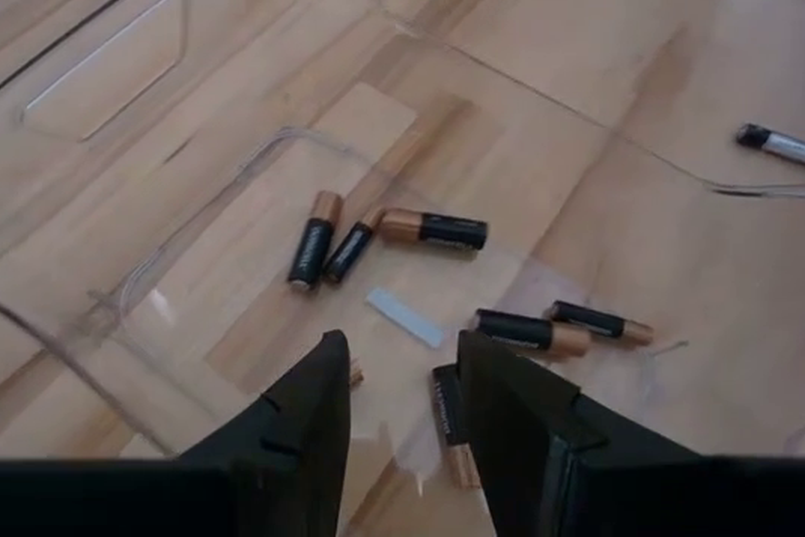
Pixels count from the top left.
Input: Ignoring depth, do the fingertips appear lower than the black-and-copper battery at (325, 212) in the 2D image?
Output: yes
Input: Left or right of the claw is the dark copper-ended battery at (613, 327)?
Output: right
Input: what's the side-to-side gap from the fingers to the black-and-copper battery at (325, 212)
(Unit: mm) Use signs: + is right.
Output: -23
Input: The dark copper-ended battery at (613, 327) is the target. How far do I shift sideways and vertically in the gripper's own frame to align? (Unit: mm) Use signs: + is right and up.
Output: 108, -43
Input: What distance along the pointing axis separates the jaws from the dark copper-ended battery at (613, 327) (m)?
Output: 0.100
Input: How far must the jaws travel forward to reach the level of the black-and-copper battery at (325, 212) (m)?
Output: 0.132
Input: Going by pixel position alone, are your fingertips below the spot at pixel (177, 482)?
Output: no
